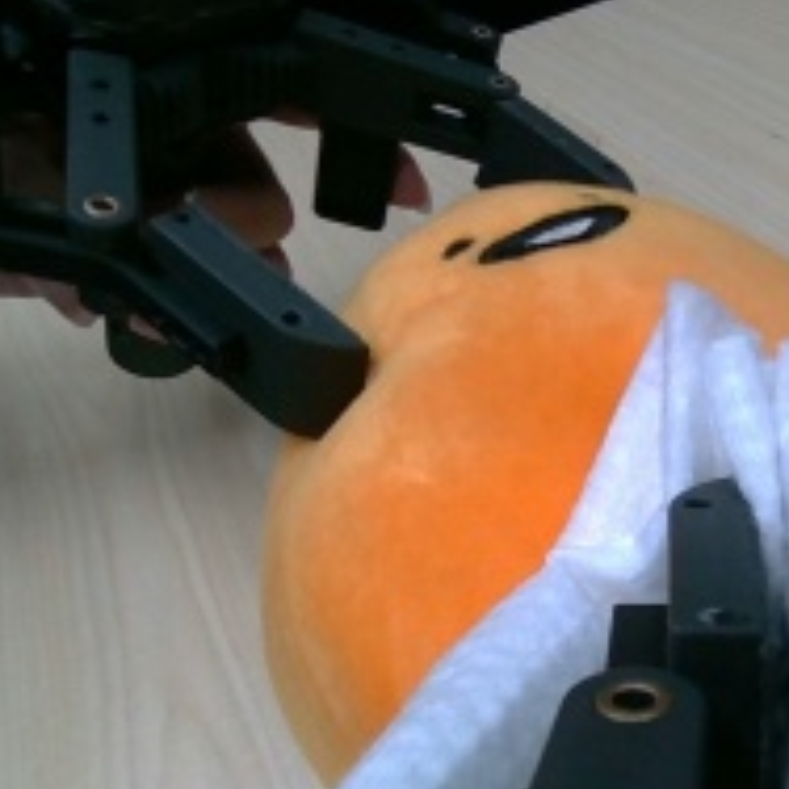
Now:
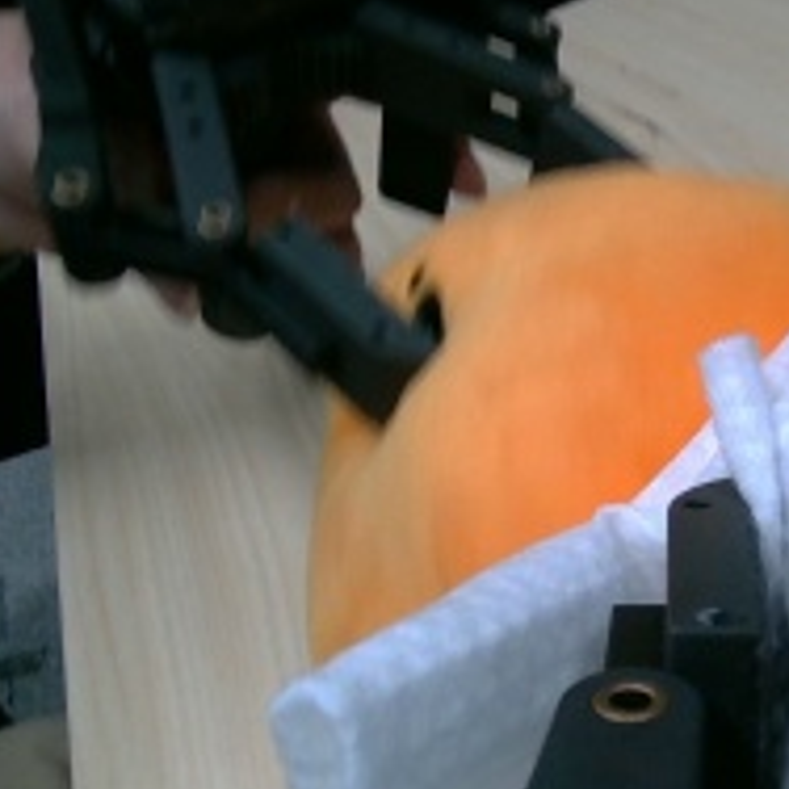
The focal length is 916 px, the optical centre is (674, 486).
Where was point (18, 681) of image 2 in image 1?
out of view
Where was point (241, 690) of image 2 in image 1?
out of view
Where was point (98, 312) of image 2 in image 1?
out of view
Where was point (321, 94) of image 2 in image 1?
moved
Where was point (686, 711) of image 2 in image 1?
on the gripper
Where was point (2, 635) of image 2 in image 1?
out of view
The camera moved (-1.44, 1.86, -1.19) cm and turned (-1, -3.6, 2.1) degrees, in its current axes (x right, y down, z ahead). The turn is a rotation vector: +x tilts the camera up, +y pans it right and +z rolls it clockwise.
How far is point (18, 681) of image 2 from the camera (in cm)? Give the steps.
Same point in image 1: out of view, so can't triangulate
Depth by eye ≈ 119.2 cm
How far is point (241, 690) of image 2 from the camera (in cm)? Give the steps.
Same point in image 1: out of view, so can't triangulate
Depth by eye ≈ 22.0 cm
